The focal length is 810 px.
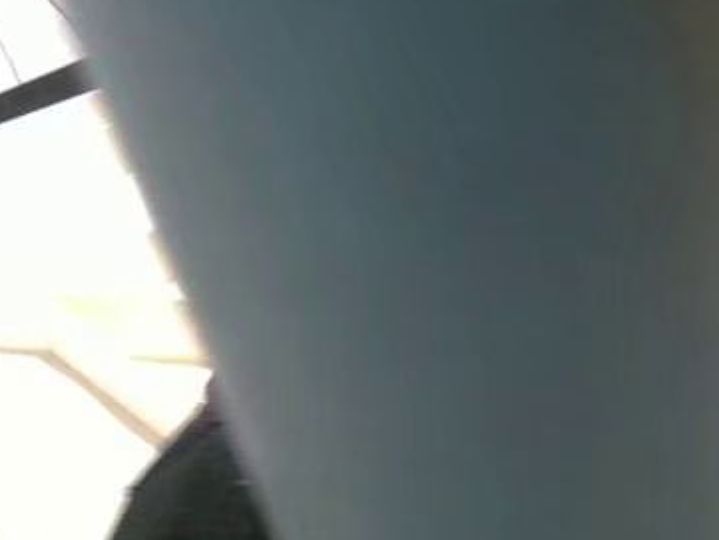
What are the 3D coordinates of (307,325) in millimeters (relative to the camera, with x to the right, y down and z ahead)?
(-4, 4, 58)

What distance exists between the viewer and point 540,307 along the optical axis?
2.01 inches

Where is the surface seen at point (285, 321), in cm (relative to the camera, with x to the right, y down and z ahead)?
(-0.5, 0.4, 5.9)

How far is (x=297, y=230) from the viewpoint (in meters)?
0.054

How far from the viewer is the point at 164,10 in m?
0.052

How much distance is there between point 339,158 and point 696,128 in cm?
2.2

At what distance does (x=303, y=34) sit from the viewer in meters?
0.048

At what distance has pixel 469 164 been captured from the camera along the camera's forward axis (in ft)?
0.158

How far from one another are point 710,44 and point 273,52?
26mm

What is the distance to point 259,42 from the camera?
0.162ft

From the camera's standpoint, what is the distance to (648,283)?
49mm

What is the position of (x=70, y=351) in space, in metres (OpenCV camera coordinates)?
(-0.125, 0.035, 0.375)

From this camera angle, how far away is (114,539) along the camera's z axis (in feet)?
0.242

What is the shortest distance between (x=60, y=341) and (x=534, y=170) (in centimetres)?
36.2

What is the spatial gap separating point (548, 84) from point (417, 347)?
0.065ft

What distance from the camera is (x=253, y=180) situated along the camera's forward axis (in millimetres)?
54

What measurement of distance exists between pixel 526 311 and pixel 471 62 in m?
0.016
